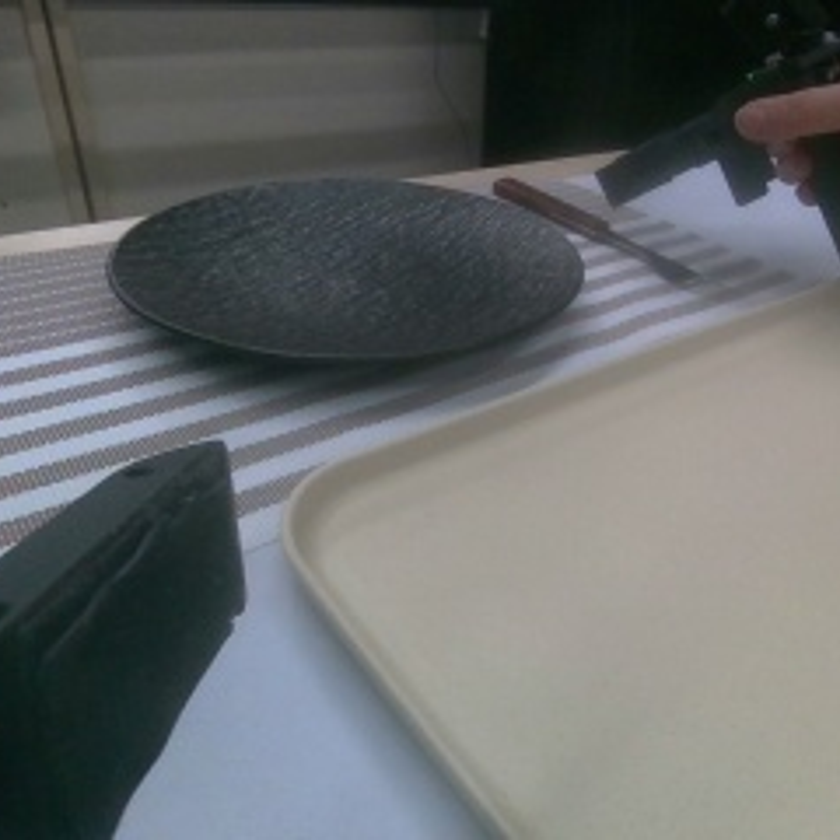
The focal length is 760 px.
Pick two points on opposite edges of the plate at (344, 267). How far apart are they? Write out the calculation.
Real size ~ 20.3 cm
Edges: (110, 271), (582, 271)
Size in the image = 582 - 110 = 472 px
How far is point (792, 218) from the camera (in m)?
0.53
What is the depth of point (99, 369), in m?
0.29
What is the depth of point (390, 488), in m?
0.24
